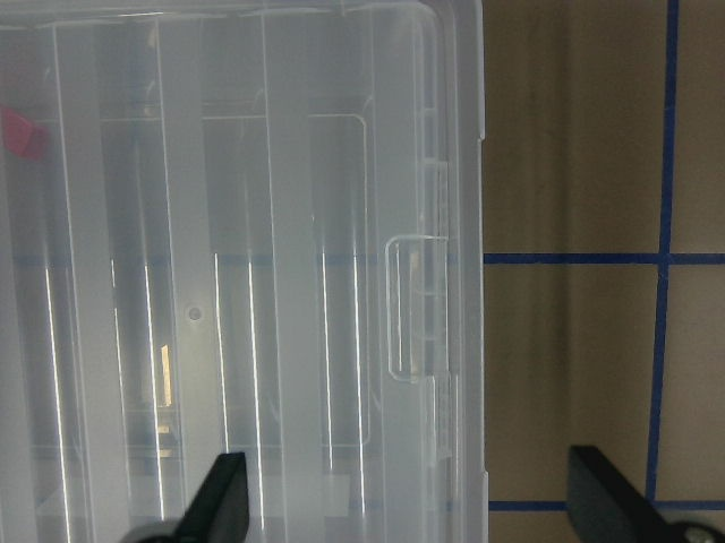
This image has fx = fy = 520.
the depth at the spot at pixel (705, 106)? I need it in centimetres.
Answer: 46.7 cm.
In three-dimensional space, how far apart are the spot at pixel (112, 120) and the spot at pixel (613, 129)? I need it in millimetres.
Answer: 410 mm.
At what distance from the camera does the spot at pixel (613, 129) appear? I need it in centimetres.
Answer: 47.1 cm.
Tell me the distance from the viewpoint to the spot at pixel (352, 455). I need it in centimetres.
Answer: 35.9 cm.
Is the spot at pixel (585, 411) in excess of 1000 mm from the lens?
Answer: Nope.
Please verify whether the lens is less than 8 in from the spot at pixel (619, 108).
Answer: Nope.
